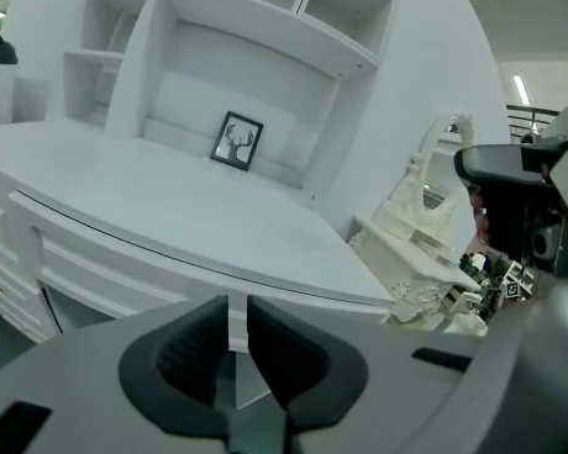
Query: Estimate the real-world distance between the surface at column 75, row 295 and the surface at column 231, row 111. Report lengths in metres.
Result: 0.742 m
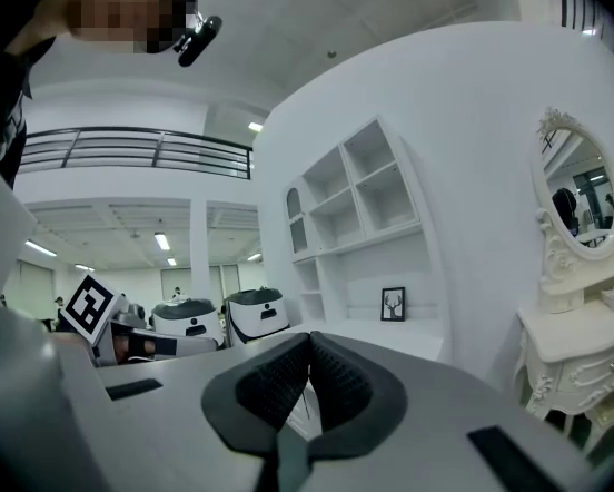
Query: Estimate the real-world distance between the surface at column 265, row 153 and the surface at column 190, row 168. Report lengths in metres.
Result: 1.246 m
